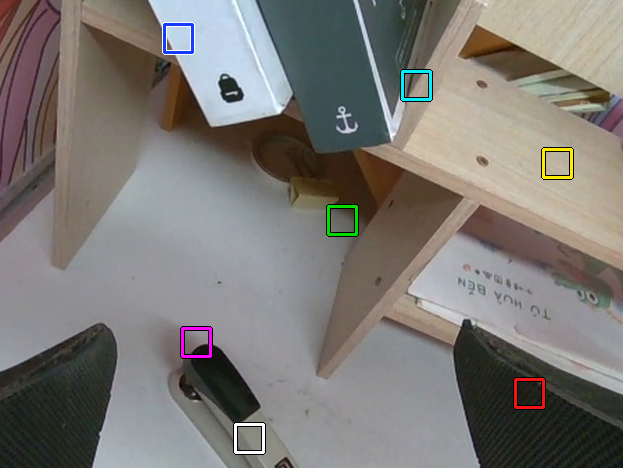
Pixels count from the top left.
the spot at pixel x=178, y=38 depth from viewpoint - 248 mm
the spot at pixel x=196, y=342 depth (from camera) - 467 mm
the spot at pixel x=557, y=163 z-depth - 373 mm
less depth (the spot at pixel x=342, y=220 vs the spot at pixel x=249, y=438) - the spot at pixel x=249, y=438
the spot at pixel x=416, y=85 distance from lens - 290 mm
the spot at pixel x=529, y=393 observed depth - 102 mm
